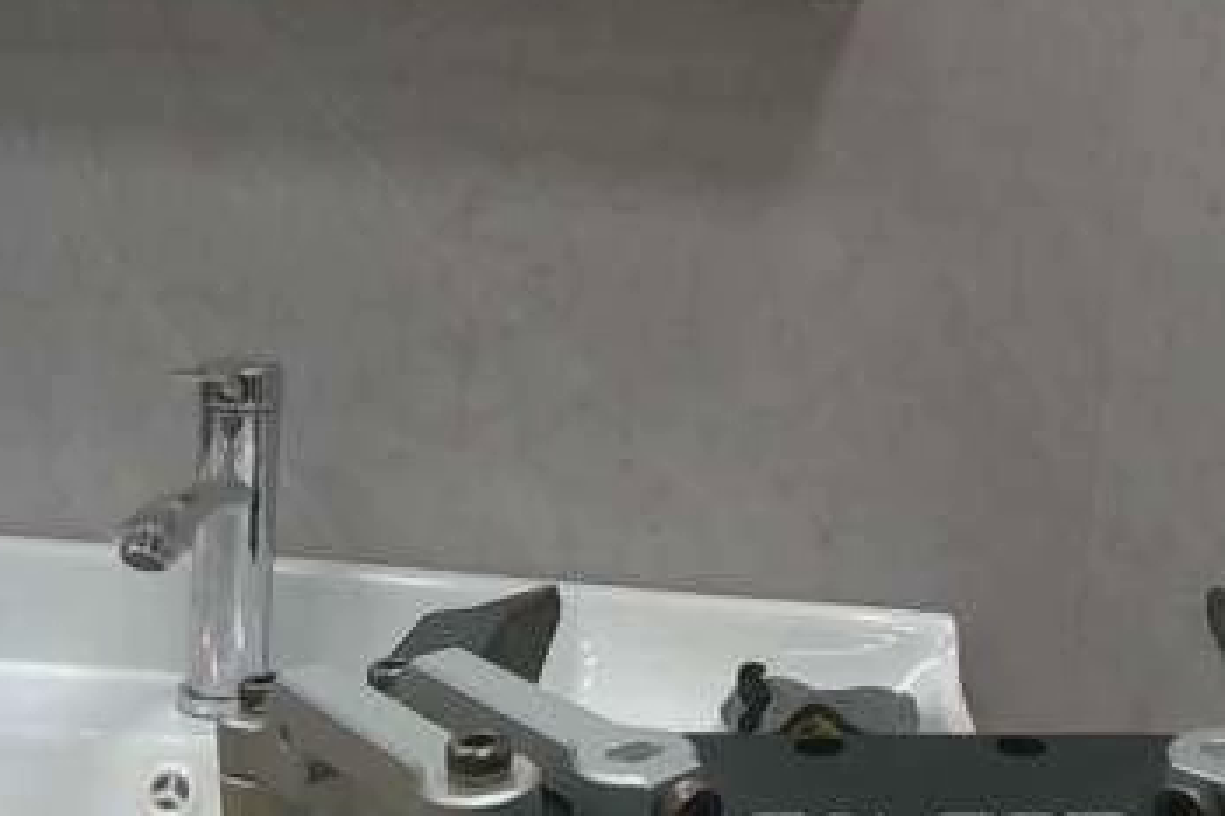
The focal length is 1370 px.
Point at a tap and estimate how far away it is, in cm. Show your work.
Location: (218, 520)
Opposite edges: (189, 712), (203, 365)
Span in pixels = √((203 − 189)² + (712 − 365)²) = 347 px
Physical span ≈ 18.7 cm
Distance from the camera = focal length × physical span / span in pixels = 1370 × 18.7 / 347 = 73.8 cm
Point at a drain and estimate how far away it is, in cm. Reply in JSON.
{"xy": [173, 796], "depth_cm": 66.8}
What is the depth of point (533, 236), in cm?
79.6
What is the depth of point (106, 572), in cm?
76.7
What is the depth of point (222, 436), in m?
0.697
